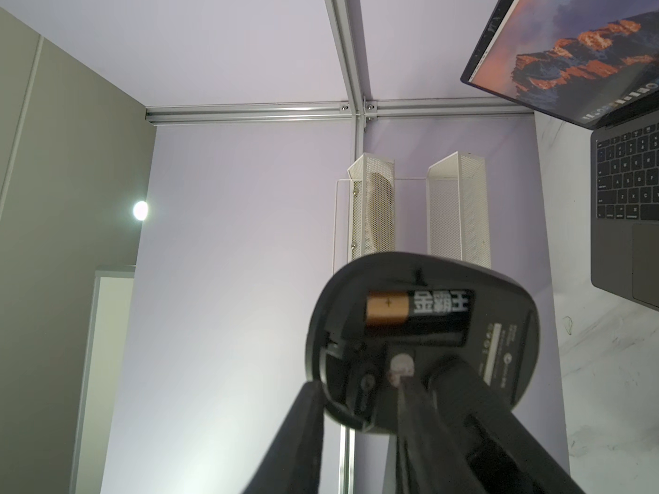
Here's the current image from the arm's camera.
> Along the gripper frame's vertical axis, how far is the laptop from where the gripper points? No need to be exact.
Should be 9 centimeters up.
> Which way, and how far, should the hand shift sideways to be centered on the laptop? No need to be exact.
Something like 25 centimeters right.
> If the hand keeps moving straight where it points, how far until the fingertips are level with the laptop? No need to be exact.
Something like 24 centimeters.
